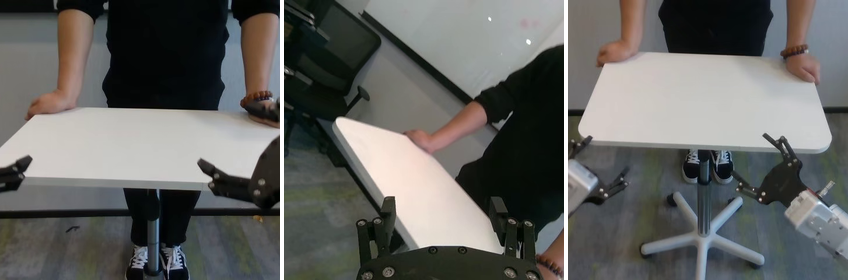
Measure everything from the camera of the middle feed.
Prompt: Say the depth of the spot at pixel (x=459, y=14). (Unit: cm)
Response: Roughly 141.4cm from the viewpoint.

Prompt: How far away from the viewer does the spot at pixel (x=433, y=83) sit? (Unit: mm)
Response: The spot at pixel (x=433, y=83) sits about 1563mm away.

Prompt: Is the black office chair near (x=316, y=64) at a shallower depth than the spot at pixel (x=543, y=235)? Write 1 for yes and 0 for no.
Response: 0

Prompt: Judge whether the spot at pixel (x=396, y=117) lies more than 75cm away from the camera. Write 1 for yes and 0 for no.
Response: 1

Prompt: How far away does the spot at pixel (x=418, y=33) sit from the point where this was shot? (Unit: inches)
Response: 61.3in.

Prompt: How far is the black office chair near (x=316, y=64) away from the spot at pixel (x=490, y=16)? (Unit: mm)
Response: That's roughly 1219mm.

